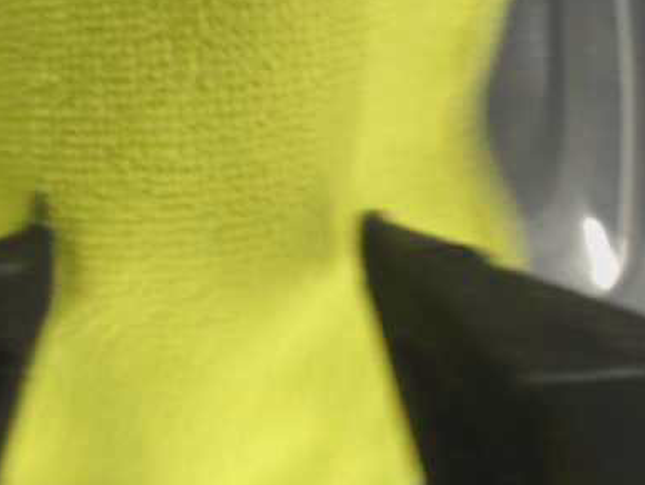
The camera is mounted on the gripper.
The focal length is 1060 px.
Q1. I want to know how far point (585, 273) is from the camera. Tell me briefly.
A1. Point (585, 273) is at a depth of 262 mm.

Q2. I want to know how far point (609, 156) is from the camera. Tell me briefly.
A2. Point (609, 156) is at a depth of 252 mm.

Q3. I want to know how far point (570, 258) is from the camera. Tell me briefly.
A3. Point (570, 258) is at a depth of 260 mm.

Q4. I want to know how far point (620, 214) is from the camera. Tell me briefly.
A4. Point (620, 214) is at a depth of 257 mm.

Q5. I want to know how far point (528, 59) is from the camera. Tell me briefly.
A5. Point (528, 59) is at a depth of 242 mm.

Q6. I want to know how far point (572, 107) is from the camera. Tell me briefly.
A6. Point (572, 107) is at a depth of 247 mm.

